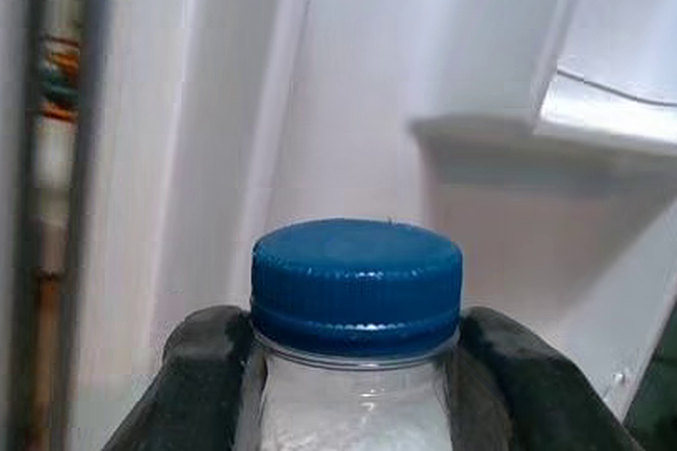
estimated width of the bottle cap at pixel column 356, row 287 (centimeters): 2.7
